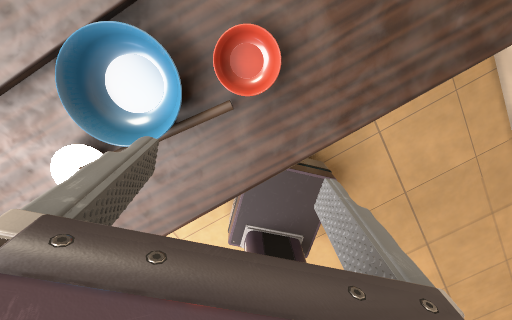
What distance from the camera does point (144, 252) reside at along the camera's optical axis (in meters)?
0.07

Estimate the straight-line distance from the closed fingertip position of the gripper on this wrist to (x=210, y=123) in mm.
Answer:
280

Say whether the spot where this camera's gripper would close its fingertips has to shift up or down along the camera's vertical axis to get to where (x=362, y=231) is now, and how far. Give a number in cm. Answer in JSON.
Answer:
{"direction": "down", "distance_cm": 2.3}

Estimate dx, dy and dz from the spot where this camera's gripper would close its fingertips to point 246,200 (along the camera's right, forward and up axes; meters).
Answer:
(-0.031, 1.015, -0.165)

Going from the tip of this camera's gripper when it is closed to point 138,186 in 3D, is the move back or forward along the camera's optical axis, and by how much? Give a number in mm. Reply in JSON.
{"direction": "back", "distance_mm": 36}

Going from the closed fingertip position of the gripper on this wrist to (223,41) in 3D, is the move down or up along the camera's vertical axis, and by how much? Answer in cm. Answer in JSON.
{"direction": "up", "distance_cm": 17.4}

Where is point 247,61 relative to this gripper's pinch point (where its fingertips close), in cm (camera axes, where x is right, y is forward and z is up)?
(-0.3, 22.7, 15.7)

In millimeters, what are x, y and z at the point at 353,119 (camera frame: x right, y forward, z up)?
(162, 461, 67)

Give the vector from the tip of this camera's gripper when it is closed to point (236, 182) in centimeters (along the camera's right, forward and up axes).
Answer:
(-2.4, 30.4, -2.9)

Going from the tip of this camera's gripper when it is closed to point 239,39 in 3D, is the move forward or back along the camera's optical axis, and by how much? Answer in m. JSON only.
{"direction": "forward", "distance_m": 0.213}

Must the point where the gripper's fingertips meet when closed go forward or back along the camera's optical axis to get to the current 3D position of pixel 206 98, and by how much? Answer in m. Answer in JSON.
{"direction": "forward", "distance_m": 0.250}

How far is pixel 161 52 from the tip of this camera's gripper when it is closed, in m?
0.28

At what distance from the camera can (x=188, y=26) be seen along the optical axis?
1.306 feet

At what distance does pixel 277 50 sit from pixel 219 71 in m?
0.09

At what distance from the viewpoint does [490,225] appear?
5.333 ft

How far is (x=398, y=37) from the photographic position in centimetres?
42.0

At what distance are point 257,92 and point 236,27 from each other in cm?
8.9

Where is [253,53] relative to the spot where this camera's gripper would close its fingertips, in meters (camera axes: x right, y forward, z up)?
(0.006, 0.224, 0.167)

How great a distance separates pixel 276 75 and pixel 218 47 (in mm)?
88

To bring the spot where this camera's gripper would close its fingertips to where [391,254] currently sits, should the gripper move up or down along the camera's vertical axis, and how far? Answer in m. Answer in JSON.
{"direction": "down", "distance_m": 0.029}
